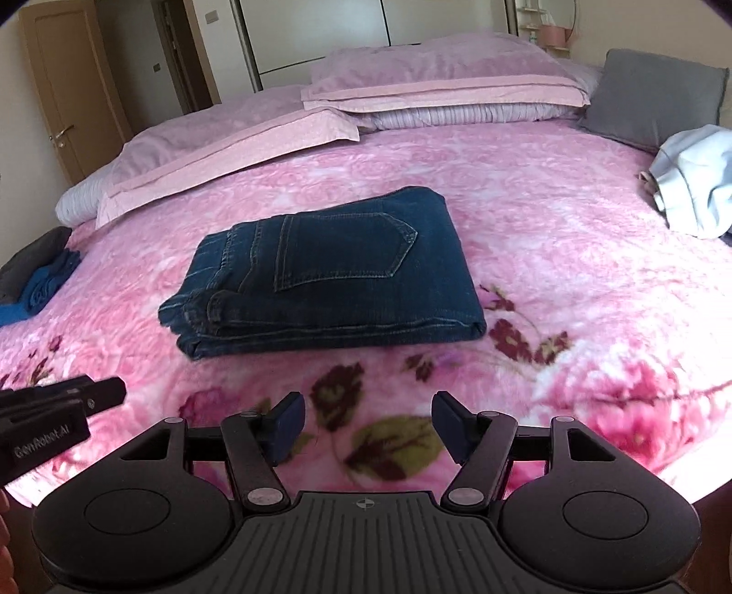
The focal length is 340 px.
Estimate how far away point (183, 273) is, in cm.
45.2
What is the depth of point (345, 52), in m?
0.786
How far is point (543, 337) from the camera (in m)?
0.270
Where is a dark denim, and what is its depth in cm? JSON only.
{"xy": [374, 271], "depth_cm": 32.8}
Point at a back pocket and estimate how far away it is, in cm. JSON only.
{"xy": [359, 244], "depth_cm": 35.2}
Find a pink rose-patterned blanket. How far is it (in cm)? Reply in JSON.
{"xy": [608, 312], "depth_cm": 27.2}
